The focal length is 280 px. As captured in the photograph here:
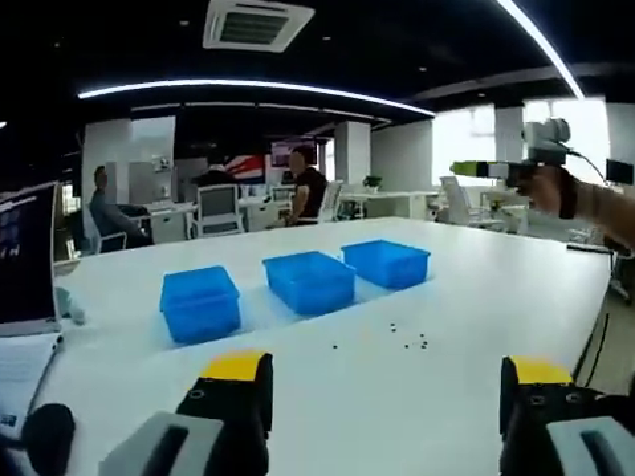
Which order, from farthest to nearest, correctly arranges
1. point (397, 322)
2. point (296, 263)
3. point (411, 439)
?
point (296, 263)
point (397, 322)
point (411, 439)

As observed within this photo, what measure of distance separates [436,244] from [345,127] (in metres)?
4.617

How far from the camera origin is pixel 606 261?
1.484ft

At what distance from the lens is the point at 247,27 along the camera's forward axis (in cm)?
196.9

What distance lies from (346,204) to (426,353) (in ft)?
14.799

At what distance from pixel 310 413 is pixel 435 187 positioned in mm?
5037

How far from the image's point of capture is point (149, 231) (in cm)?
279.9

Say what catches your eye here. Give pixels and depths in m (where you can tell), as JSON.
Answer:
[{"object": "counter", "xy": [493, 300], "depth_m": 0.394}, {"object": "mouse", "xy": [48, 439]}, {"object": "resistors", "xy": [406, 345], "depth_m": 0.313}]

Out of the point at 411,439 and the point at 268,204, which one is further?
the point at 268,204

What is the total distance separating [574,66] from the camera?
1.889 meters

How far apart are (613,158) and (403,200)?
359.1cm

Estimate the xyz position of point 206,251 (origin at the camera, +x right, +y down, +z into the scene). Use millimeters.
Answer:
(-373, 44, 878)

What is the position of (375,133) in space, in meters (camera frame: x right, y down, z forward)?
(1.110, -2.104, 5.255)

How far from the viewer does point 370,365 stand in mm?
284

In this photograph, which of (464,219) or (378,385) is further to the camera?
(464,219)

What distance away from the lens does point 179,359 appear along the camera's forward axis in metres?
0.299

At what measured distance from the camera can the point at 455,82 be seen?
3.456m

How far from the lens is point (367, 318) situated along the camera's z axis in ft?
1.295
